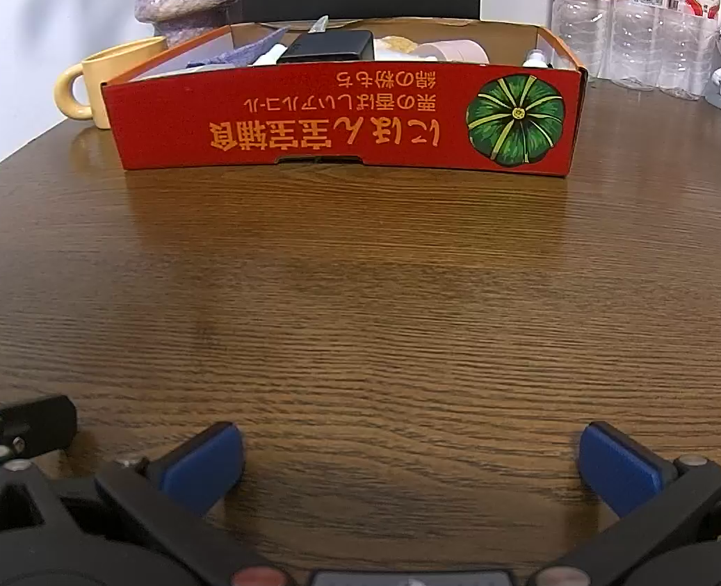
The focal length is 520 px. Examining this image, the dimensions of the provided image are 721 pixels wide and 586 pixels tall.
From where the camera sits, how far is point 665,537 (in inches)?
2.30

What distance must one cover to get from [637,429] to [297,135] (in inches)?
10.47

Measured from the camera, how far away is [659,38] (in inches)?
19.27

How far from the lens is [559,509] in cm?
13.3

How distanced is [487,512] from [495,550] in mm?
13

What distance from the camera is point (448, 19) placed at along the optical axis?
0.458 meters

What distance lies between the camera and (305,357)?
0.636ft

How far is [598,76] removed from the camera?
556 millimetres

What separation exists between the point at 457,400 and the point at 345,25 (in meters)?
0.436

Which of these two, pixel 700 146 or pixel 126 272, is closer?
pixel 126 272

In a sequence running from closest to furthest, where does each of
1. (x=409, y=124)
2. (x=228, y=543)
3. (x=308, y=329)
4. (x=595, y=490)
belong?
(x=228, y=543) < (x=595, y=490) < (x=308, y=329) < (x=409, y=124)

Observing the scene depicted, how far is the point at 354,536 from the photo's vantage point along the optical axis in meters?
0.133

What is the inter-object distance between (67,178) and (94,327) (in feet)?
0.756

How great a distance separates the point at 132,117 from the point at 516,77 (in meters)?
0.264

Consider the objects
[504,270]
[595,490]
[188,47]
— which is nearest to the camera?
[595,490]

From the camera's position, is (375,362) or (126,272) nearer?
(375,362)

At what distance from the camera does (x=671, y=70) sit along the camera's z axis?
51.6 cm

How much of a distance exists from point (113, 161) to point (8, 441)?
33.3 cm

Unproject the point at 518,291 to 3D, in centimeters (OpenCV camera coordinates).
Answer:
(6.8, -0.1, 21.7)

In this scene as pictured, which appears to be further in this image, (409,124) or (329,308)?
(409,124)

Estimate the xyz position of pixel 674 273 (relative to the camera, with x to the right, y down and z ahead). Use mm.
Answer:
(154, -11, 222)

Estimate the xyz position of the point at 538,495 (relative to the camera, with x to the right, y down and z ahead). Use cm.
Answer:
(5.2, 6.0, 13.9)

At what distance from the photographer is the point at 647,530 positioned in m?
0.061
